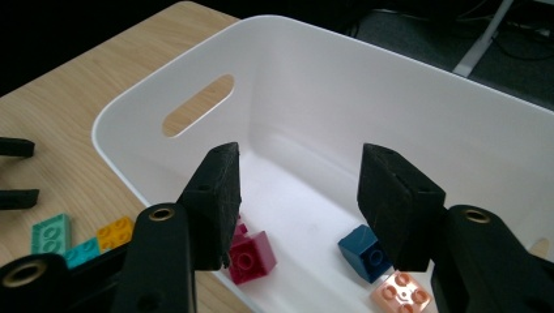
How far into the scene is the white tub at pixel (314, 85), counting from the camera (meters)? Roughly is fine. Depth: 0.27 m.
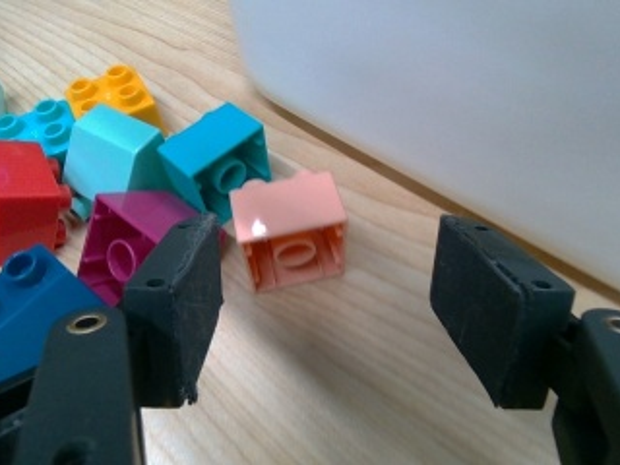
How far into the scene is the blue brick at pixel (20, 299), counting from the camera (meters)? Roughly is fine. Depth: 0.11 m.
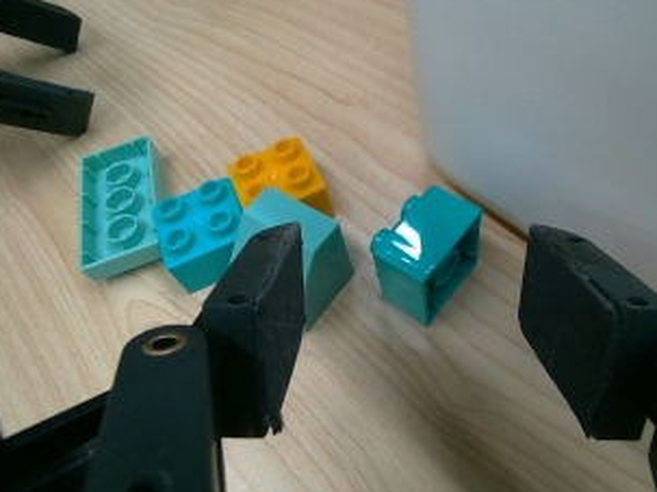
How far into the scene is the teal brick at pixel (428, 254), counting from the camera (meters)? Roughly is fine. Depth: 0.14 m.
